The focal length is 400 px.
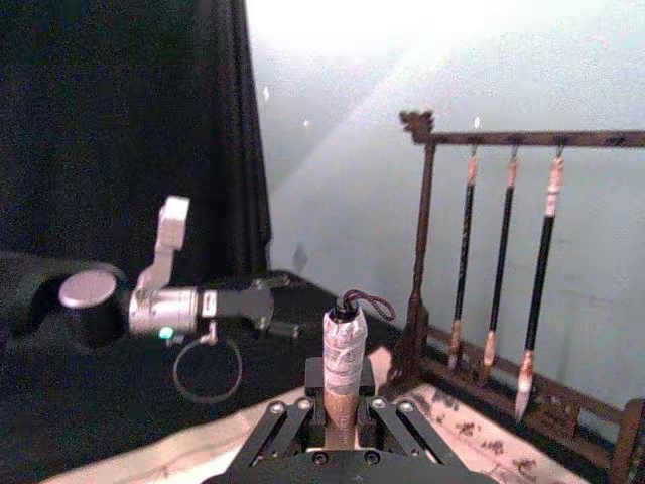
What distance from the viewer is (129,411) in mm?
518

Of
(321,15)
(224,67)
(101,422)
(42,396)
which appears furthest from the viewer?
(224,67)

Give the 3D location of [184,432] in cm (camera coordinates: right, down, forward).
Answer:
(-16.5, 23.1, 48.0)

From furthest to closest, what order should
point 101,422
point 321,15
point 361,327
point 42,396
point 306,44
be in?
point 306,44
point 321,15
point 42,396
point 101,422
point 361,327

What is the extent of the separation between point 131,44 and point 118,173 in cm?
30.0

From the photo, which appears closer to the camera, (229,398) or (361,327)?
(361,327)

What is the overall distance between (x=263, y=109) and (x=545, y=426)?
3.013 ft

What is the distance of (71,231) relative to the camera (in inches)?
36.05

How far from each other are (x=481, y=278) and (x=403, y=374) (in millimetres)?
182

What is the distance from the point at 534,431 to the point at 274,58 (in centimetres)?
90.4

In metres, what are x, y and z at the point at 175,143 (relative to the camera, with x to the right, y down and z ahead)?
(-0.367, -0.251, 1.005)

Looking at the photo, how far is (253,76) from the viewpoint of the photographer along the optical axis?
1049mm

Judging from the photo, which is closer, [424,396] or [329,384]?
[329,384]

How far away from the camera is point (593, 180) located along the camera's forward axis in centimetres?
43.6

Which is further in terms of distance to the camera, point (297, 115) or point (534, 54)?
point (297, 115)

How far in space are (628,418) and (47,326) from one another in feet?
2.999

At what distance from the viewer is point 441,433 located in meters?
0.469

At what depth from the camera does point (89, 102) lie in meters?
0.889

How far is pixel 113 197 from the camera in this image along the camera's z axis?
3.115 ft

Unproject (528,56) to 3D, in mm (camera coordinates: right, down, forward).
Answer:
(250, -222, 471)

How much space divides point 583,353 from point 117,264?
0.969m

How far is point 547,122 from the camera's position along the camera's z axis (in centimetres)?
46.6

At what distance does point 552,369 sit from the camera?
1.673ft
